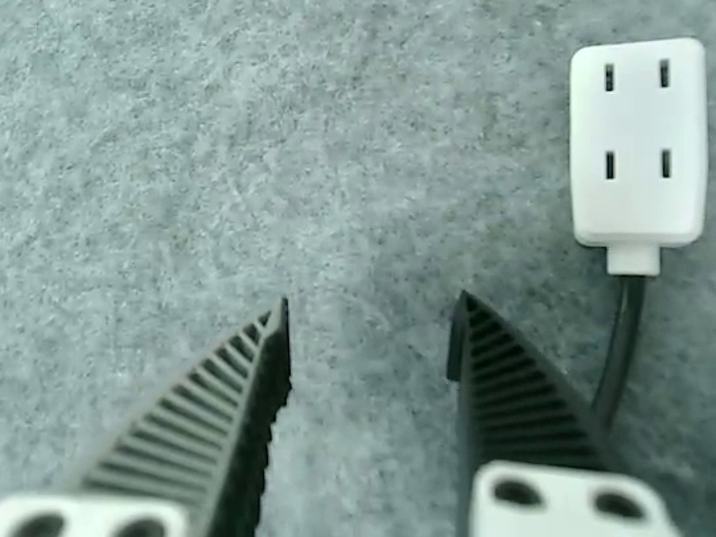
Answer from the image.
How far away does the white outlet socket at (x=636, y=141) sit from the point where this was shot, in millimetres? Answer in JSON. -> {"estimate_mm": 141}
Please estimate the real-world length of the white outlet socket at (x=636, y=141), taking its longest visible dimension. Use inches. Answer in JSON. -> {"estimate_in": 2.2}
